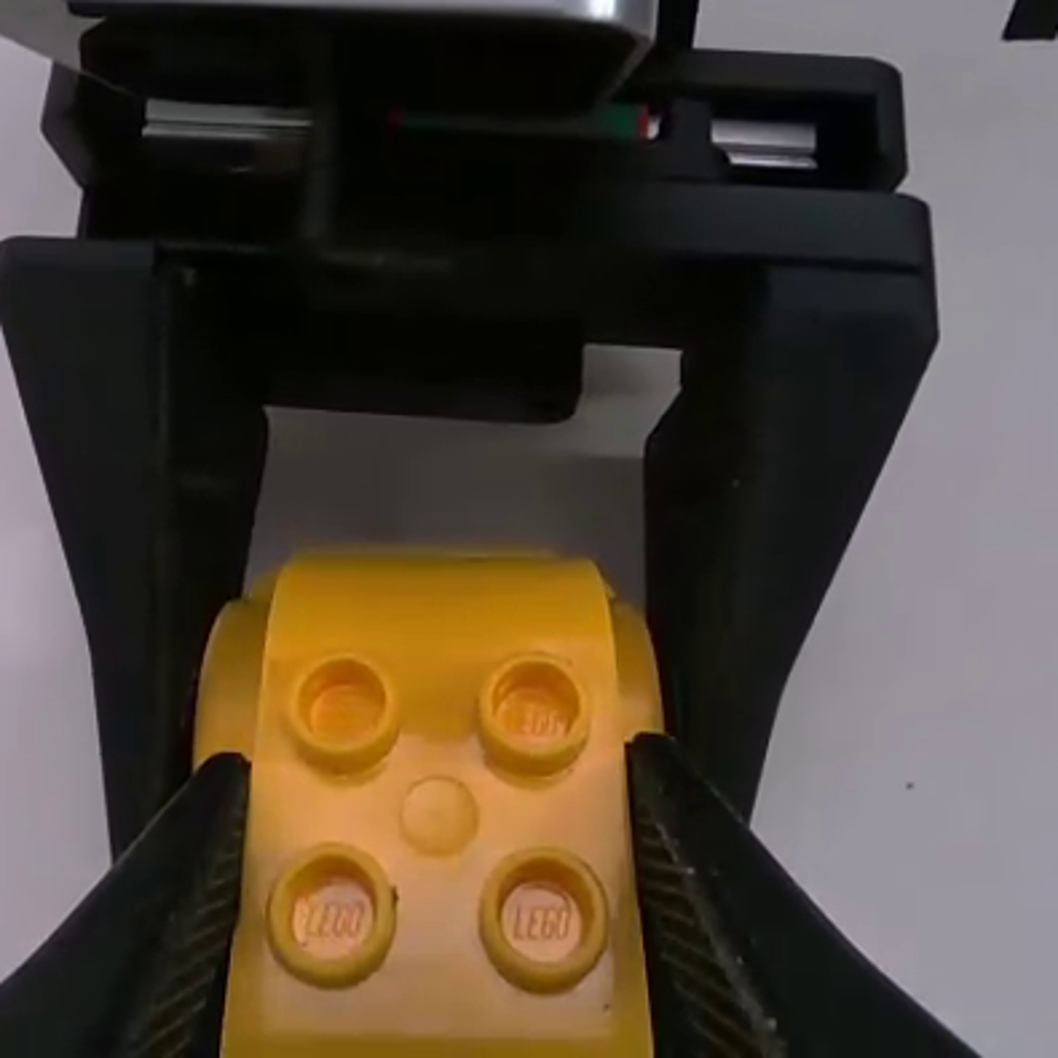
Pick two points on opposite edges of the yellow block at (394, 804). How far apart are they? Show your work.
True size ≈ 3.1 cm
Edge pixels: (253, 804), (625, 804)
Apparent size = 625 - 253 = 372 px
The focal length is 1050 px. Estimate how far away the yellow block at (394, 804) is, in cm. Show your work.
Distance from the camera = focal length · true size / apparent size = 1050 · 3.1 / 372 = 8.8 cm
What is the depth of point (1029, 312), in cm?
20.2
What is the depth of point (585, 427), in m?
0.186
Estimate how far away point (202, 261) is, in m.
0.118
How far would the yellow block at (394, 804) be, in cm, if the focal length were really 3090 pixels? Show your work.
Distance from the camera = focal length · true size / apparent size = 3090 · 3.1 / 372 = 25.8 cm
